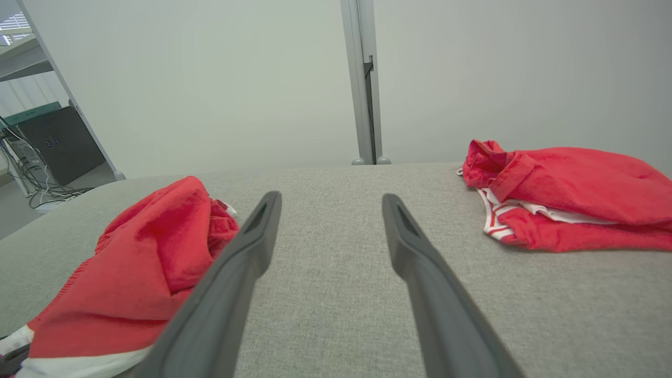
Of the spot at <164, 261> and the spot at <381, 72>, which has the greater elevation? It's the spot at <381, 72>.
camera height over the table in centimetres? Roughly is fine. It's 18 cm up.
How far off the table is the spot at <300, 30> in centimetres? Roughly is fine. Its height is 20 cm.
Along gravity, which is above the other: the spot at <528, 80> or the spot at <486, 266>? It's the spot at <528, 80>.
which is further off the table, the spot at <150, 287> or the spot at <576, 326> It's the spot at <150, 287>.
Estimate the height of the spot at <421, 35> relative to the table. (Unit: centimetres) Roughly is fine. It's 15 cm up.
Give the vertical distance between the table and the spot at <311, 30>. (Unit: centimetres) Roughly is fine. It's 19 cm up.
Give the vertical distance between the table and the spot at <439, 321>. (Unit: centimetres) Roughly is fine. It's 12 cm up.
